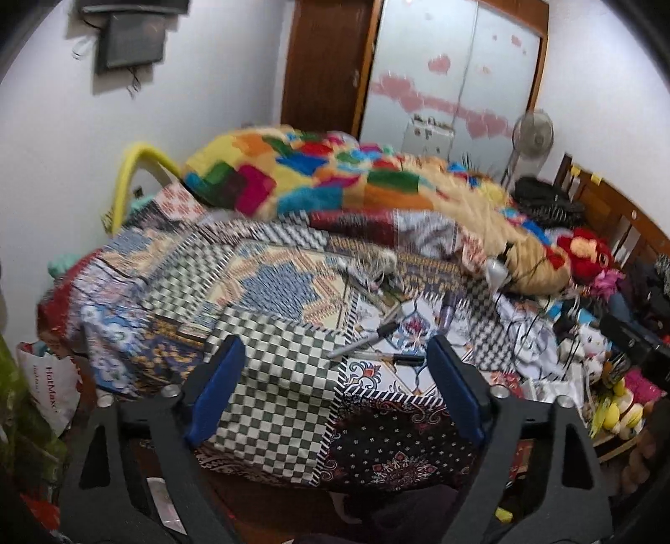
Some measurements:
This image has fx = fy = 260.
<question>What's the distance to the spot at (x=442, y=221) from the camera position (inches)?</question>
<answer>23.2</answer>
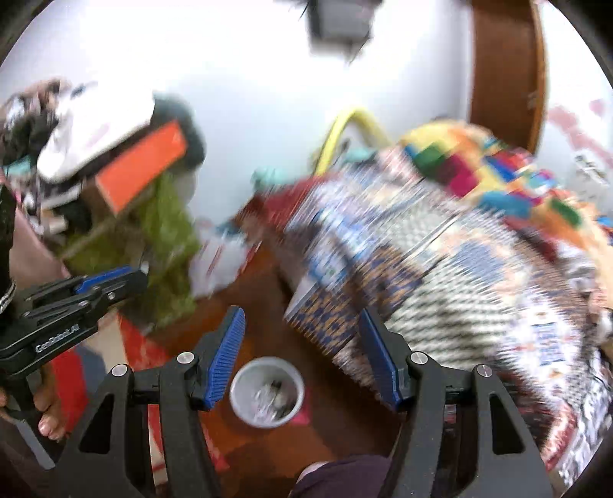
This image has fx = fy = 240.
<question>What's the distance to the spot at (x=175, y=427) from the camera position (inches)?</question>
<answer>1.9</answer>
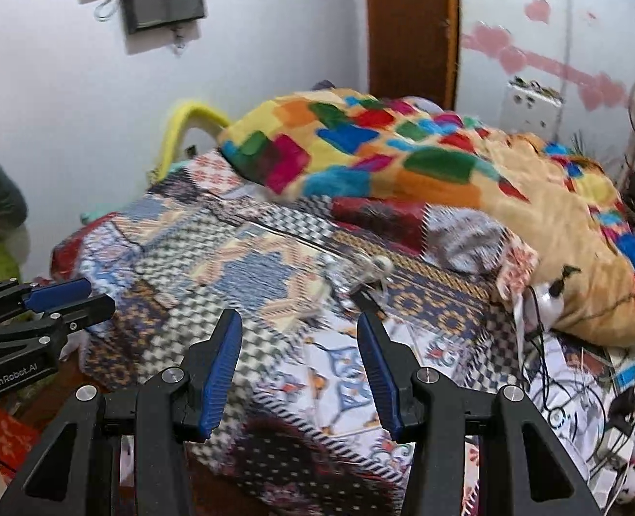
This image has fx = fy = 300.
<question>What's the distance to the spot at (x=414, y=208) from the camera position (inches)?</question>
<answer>21.9</answer>
